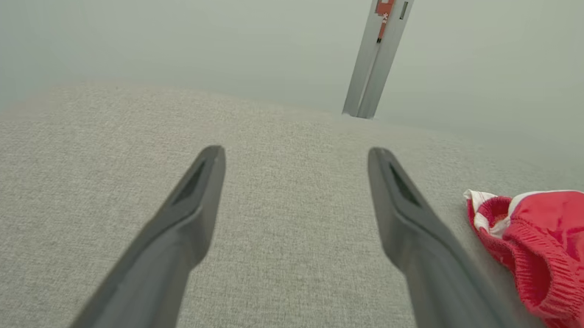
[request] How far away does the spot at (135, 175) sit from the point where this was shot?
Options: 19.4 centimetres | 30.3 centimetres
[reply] 30.3 centimetres
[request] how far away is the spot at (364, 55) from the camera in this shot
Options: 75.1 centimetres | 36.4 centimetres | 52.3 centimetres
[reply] 75.1 centimetres
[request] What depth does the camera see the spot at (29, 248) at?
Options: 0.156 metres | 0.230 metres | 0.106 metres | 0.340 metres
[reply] 0.230 metres
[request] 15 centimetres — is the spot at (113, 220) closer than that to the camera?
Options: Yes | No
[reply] No
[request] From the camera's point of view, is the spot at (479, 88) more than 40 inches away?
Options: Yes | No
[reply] No
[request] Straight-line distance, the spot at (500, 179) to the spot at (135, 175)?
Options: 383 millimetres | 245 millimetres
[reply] 383 millimetres
